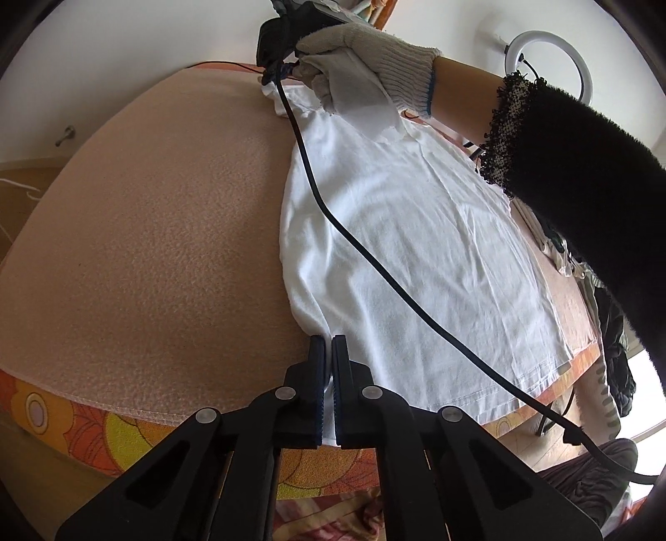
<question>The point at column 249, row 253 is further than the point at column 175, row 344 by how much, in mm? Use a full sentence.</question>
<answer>The extra depth of the point at column 249, row 253 over the point at column 175, row 344 is 43 mm.</answer>
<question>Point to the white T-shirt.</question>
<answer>column 416, row 233</answer>
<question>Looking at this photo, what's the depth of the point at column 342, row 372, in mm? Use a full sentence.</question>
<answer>From the lens, the point at column 342, row 372 is about 90 mm away.</answer>
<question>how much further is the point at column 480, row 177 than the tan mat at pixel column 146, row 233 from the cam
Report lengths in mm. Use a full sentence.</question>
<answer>Along the optical axis, the point at column 480, row 177 lies beyond the tan mat at pixel column 146, row 233 by 294 mm.</answer>
